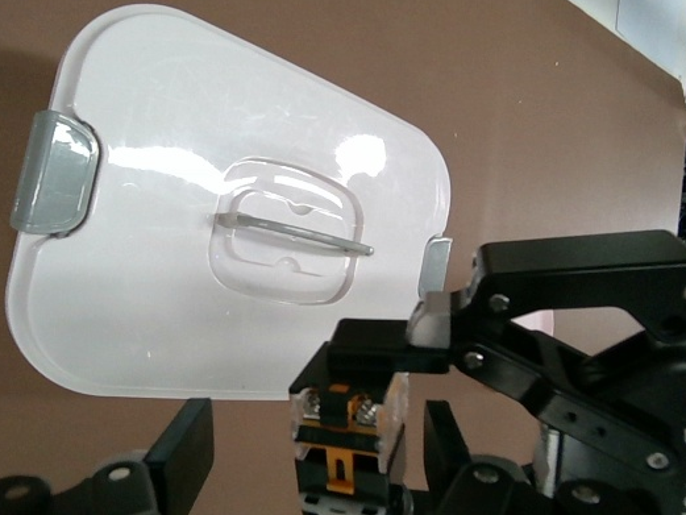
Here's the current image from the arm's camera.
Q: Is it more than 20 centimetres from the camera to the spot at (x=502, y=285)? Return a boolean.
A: False
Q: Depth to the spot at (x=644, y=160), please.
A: Roughly 108.2 centimetres
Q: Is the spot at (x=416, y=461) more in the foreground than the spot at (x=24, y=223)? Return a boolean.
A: False
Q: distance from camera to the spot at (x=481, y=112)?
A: Roughly 72.6 centimetres
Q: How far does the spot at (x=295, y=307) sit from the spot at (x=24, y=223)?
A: Roughly 17.9 centimetres
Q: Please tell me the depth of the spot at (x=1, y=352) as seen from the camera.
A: Roughly 39.4 centimetres
